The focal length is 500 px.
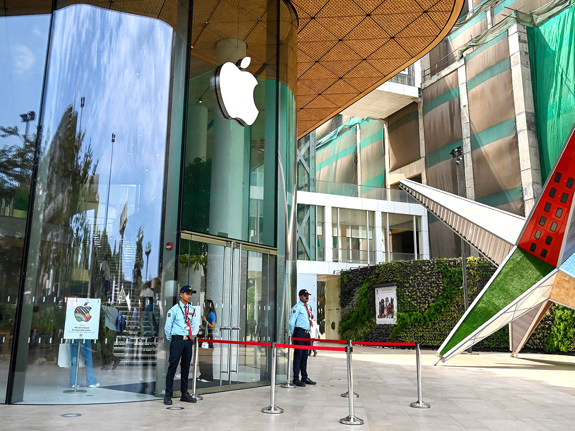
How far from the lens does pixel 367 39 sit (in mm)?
13102

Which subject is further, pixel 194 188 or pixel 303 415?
pixel 194 188

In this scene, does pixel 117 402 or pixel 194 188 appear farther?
pixel 194 188

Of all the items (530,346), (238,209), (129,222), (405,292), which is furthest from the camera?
(405,292)

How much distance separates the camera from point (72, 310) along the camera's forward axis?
7020mm

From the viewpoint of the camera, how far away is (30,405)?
6.61 meters

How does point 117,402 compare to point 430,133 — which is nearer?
point 117,402

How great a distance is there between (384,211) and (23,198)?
2769 cm

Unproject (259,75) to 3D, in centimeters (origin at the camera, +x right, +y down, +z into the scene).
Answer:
(-55, -280, 1012)

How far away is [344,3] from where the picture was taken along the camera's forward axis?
1158 centimetres

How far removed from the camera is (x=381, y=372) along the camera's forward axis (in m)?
12.6

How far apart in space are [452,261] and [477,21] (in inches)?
687

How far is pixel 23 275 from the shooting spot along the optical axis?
6.97 m

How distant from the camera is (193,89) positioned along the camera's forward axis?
866 cm

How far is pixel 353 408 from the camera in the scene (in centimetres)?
668

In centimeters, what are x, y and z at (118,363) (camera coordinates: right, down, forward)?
(-240, 211, 718)

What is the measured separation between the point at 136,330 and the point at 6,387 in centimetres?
179

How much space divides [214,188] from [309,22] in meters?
5.66

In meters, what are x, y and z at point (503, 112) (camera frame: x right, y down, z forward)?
(12.04, -5.73, 28.14)

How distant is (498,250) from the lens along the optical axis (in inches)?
564

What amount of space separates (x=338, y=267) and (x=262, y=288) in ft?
71.1

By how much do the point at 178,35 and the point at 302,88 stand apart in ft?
25.0

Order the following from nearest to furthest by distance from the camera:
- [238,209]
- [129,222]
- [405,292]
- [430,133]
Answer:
[129,222] < [238,209] < [405,292] < [430,133]
